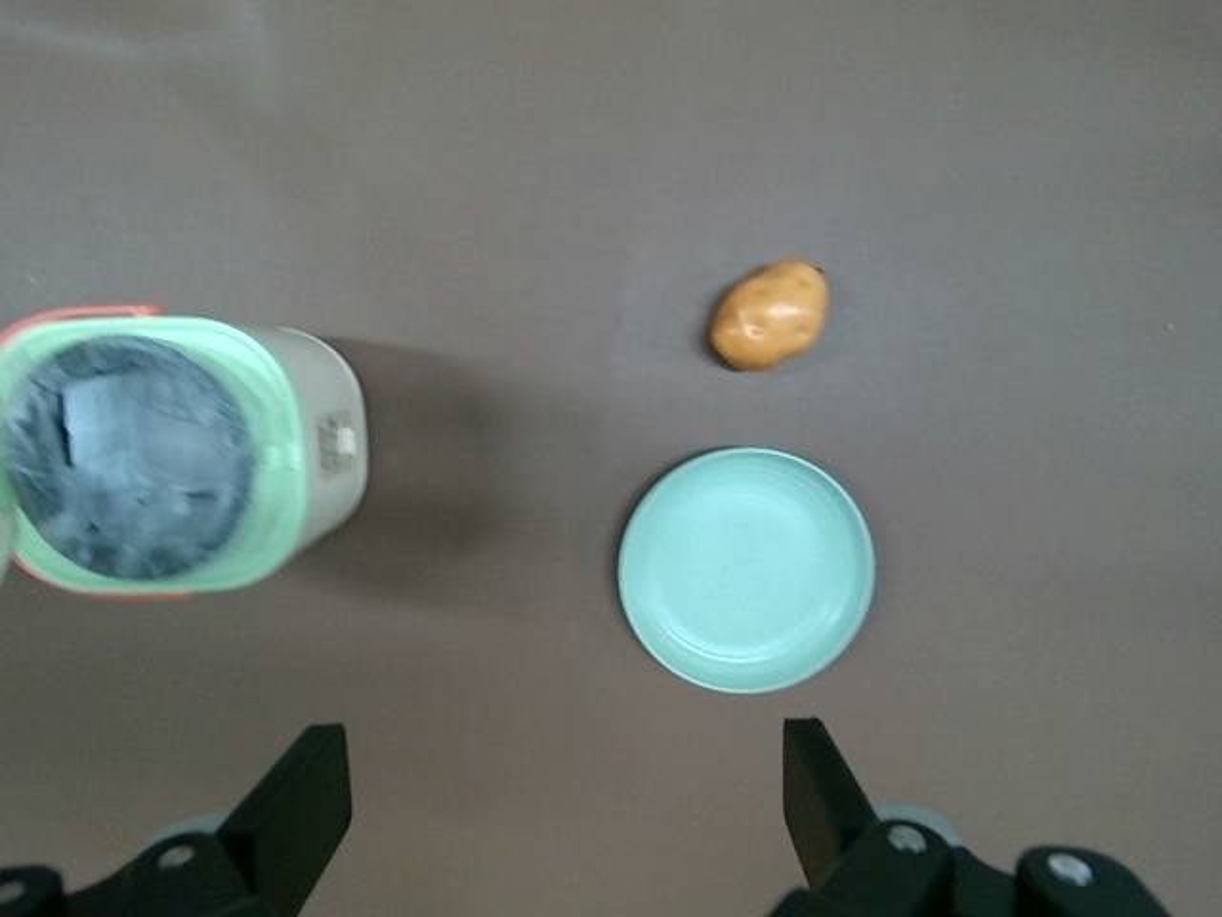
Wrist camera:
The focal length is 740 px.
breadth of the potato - 9.2 cm
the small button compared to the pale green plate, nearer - the small button
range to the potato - 52.2 cm
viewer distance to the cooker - 40.7 cm
